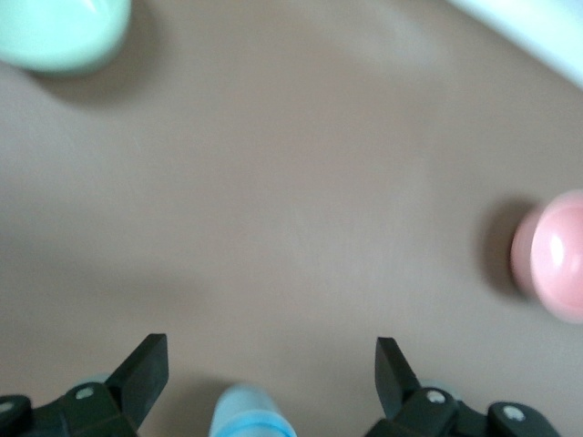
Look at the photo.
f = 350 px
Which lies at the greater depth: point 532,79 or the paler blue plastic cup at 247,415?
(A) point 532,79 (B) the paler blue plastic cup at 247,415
(A) point 532,79
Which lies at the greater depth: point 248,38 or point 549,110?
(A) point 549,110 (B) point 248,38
(A) point 549,110
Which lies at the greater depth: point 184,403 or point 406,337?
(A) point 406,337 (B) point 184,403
(A) point 406,337
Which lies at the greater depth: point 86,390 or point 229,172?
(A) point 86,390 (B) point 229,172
(B) point 229,172
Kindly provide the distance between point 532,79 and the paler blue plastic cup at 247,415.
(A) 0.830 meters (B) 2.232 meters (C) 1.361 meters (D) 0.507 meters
(D) 0.507 meters
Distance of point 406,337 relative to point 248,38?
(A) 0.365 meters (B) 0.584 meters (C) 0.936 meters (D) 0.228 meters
(A) 0.365 meters
